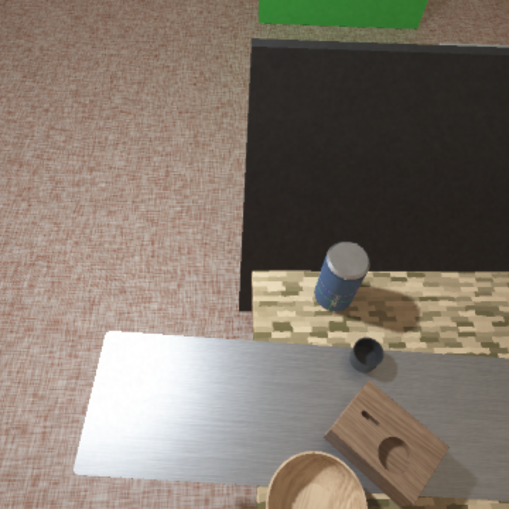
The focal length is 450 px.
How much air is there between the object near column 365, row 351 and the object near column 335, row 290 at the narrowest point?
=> Roughly 6.2 centimeters.
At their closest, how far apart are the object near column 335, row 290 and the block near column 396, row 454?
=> Roughly 13.2 centimeters.
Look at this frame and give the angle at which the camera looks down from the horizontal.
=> Roughly 59°.
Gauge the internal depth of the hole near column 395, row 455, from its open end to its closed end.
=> Roughly 1.8 centimeters.
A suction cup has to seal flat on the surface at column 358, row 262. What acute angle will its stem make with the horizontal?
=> Roughly 89°.
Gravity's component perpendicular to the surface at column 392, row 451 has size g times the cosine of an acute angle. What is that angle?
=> Roughly 0°.
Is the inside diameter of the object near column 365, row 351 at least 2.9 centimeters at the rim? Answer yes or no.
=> Yes.
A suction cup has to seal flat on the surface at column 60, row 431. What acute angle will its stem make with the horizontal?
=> Roughly 90°.
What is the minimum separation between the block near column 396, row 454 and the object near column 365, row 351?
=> Roughly 2.8 centimeters.
